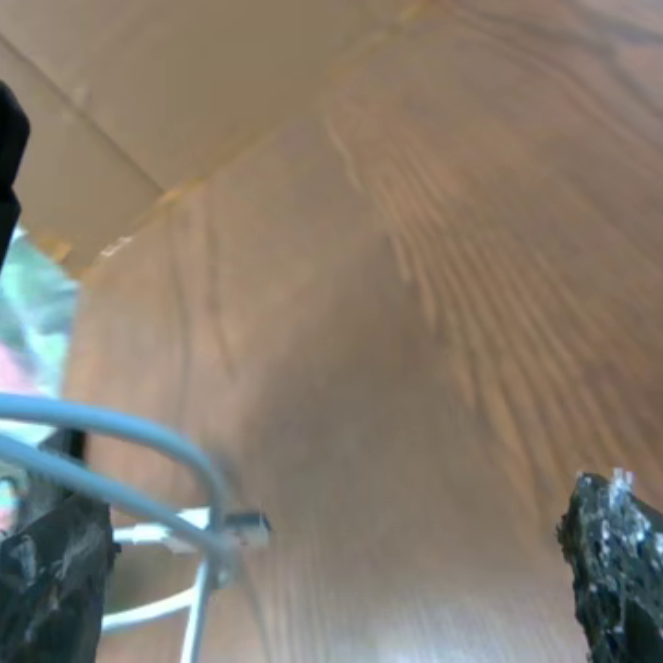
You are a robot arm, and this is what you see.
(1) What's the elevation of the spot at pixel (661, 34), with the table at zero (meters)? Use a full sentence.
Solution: Measured up from the table, the spot at pixel (661, 34) is at 0.000 meters.
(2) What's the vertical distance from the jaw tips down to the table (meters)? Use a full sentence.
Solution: The tool tip's height over the table is 0.244 meters.
